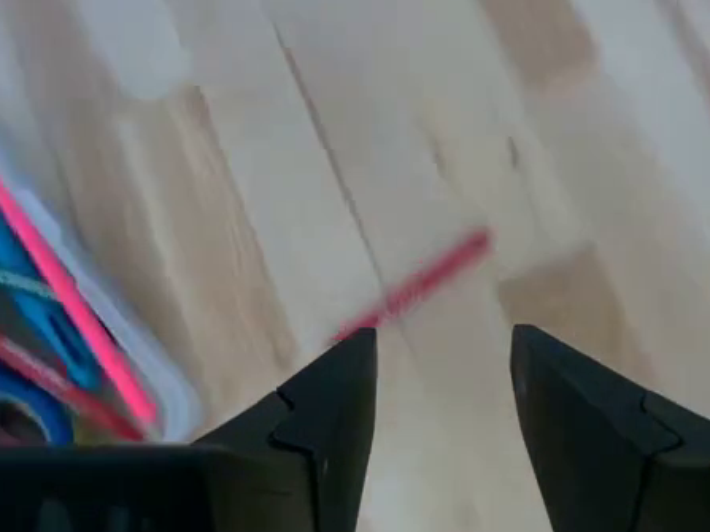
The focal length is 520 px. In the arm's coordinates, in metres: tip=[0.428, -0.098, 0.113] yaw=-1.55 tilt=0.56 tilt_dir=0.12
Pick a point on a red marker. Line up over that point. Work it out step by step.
Red marker: at (7, 351)
Spot straight below the gripper: (442, 362)
Error right in the image ≈ -0.176 m
Error up in the image ≈ 0.005 m
Image right, in the arm's axes = (cos(yaw), sin(yaw)) = (cos(-1.55), sin(-1.55)) = (0.021, -1.000)
Image up, in the arm's axes = (-sin(yaw), cos(yaw)) = (1.000, 0.021)
Move = error right * image right + error up * image up = -0.176 * (0.021, -1.000) + 0.005 * (1.000, 0.021) = (0.001, 0.176) m
Target = tip + move = (0.428, -0.098) + (0.001, 0.176) = (0.429, 0.078) m
Length of the move = sqrt(0.001^2 + 0.176^2) = 0.176 m
Lined up before the move (within 0.02 m)? 0.176 >= 0.02, so no
